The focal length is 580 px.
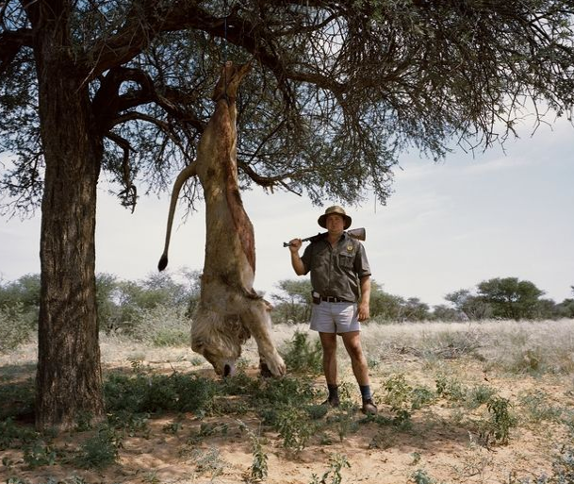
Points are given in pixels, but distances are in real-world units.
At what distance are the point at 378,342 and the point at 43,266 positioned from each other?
8155 millimetres

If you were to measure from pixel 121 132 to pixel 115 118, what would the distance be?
3.41 m

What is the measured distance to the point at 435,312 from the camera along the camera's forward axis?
33.4 m

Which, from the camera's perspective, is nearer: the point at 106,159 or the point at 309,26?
the point at 309,26

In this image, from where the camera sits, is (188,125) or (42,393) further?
(188,125)

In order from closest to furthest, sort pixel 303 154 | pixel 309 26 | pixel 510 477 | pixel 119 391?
1. pixel 510 477
2. pixel 309 26
3. pixel 119 391
4. pixel 303 154

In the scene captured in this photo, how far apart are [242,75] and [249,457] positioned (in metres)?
3.40

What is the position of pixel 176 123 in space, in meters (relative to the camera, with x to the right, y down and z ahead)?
(-1.62, -1.74, 8.45)

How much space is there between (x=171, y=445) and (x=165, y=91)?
15.3ft

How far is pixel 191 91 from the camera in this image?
8.27m

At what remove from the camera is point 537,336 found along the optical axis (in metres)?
12.8

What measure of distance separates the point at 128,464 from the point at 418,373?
5.60 metres

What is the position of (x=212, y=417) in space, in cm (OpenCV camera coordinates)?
(-82, 194, 636)

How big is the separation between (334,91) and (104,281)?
1570cm

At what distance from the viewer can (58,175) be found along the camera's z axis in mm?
6129

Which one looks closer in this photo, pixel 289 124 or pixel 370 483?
pixel 370 483

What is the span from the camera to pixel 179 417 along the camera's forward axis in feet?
20.8

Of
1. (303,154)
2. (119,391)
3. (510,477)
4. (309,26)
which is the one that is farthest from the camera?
(303,154)

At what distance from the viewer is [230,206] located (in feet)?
15.9

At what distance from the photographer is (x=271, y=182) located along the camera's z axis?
8.84 m

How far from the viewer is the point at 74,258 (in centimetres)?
609

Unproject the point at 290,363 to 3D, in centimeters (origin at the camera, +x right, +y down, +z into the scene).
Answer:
(6, 194, 918)

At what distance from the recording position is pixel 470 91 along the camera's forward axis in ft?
21.0
